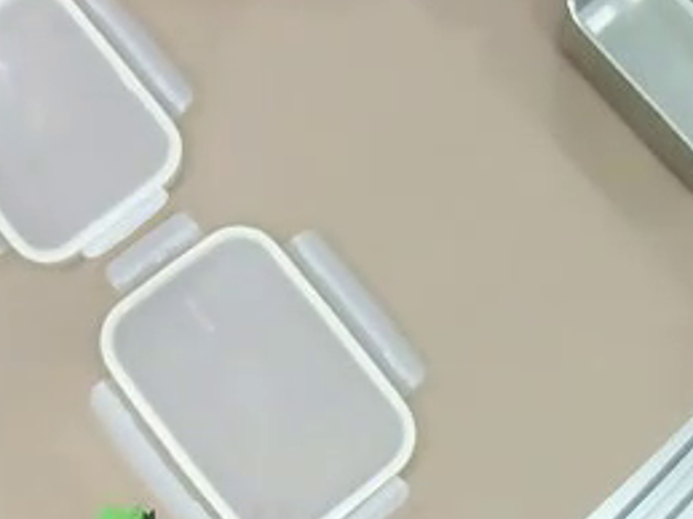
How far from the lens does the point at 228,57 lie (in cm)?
64.2

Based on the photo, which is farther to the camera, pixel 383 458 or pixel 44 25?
pixel 44 25

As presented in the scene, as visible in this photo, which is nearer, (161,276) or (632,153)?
(161,276)

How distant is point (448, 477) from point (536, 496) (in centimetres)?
5.7

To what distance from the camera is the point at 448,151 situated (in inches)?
25.01

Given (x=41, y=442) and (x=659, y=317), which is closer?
(x=41, y=442)

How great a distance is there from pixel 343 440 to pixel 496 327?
0.12m

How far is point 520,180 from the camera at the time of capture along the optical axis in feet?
2.08

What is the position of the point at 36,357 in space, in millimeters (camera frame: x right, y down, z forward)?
(-195, 61, 586)

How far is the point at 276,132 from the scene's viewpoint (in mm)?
631

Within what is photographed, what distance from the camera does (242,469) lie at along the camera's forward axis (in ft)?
1.90

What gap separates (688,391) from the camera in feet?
1.98

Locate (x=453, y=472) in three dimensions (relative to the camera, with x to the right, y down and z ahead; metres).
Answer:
(0.065, 0.131, 0.585)

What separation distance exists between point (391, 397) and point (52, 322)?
218 mm

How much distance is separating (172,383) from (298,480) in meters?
0.10

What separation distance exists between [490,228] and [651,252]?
0.11 metres

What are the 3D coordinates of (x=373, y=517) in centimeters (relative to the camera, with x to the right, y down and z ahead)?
(1.5, 15.6, 57.5)

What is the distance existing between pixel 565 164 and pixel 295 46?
19.9 centimetres

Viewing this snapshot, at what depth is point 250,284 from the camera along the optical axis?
1.985ft

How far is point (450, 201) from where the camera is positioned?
2.055ft

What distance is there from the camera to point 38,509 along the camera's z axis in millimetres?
564
